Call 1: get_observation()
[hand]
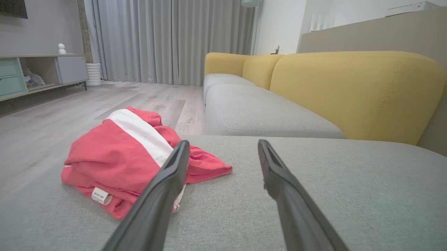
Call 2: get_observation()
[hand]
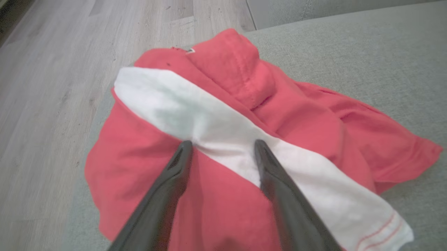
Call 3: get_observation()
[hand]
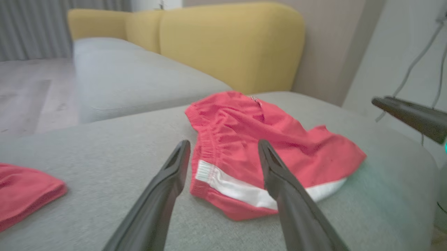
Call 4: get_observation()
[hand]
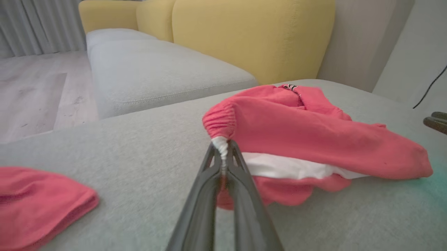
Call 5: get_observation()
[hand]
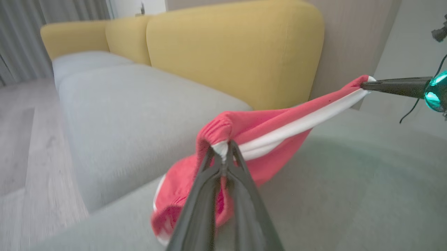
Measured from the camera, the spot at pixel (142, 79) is 83.7 centimetres away.
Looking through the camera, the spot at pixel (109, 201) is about 35.9 centimetres away.
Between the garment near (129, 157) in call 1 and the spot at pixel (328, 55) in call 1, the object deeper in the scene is the spot at pixel (328, 55) in call 1.
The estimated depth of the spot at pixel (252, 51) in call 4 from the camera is 72.8 centimetres.
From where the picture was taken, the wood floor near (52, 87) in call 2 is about 89.5 centimetres away.
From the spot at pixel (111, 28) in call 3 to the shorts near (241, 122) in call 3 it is 267.5 centimetres.
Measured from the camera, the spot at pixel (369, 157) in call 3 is 31.2 centimetres away.
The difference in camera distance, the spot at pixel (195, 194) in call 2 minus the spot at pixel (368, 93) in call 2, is -7.7 centimetres.
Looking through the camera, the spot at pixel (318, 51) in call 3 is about 76.9 centimetres away.
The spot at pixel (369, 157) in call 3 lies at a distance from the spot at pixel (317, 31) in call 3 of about 68.6 centimetres.
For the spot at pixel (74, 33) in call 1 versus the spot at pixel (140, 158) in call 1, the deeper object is the spot at pixel (74, 33) in call 1.
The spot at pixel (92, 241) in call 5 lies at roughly 20.3 centimetres from the camera.
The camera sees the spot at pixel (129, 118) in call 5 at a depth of 49.5 centimetres.
